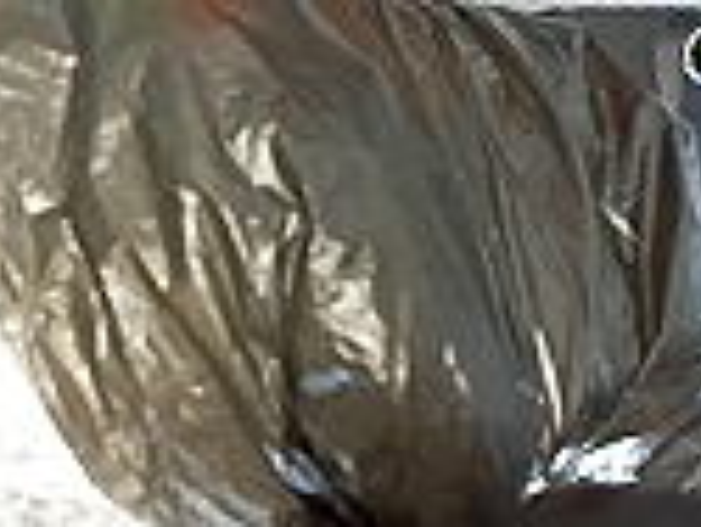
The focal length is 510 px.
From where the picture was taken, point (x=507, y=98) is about 5.7 in away.
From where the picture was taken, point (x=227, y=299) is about 4.7 in away.
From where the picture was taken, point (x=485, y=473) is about 4.8 in away.
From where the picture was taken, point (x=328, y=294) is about 4.7 in away.
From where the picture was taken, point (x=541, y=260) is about 5.2 in away.
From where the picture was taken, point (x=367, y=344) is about 4.7 in away.
